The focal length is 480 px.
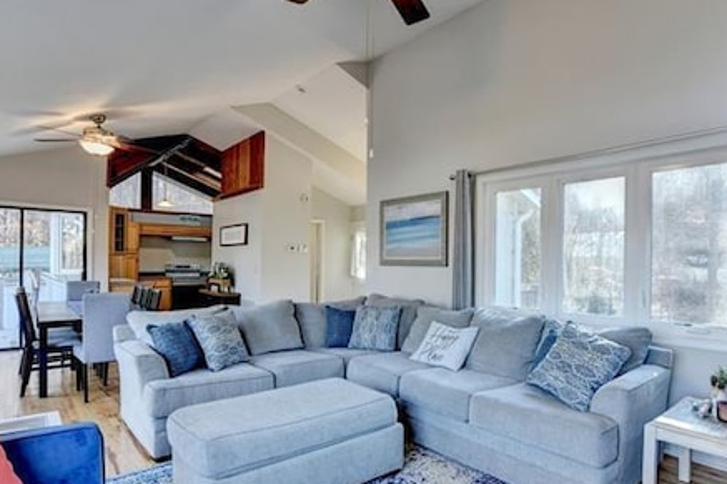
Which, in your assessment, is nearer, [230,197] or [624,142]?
[624,142]

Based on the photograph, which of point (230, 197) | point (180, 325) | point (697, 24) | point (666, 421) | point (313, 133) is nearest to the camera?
point (666, 421)

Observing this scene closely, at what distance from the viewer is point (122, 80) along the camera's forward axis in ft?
15.1

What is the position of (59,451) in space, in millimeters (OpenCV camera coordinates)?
(-1106, 772, 1837)

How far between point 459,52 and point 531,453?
357cm

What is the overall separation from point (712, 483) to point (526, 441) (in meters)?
1.20

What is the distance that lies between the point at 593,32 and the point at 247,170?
18.9 ft

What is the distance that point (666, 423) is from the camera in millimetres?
2267

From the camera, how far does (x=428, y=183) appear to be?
193 inches

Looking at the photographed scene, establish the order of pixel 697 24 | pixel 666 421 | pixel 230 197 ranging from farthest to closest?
1. pixel 230 197
2. pixel 697 24
3. pixel 666 421

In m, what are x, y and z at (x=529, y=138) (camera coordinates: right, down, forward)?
(1.37, -0.84, 3.90)

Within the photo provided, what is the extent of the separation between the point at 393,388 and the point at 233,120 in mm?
5349

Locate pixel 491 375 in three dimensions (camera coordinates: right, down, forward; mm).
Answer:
(902, 932, 3283)

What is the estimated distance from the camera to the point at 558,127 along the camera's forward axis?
3.69 meters

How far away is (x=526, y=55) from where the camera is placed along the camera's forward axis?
3952mm

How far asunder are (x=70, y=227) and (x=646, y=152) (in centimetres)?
797

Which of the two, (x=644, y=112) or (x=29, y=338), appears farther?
(x=29, y=338)

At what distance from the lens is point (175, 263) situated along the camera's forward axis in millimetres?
10623

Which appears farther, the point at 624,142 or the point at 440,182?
the point at 440,182

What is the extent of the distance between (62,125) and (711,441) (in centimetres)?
665

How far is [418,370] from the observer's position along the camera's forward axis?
11.3ft

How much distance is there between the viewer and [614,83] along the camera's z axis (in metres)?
3.32

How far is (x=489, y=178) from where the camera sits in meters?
4.25
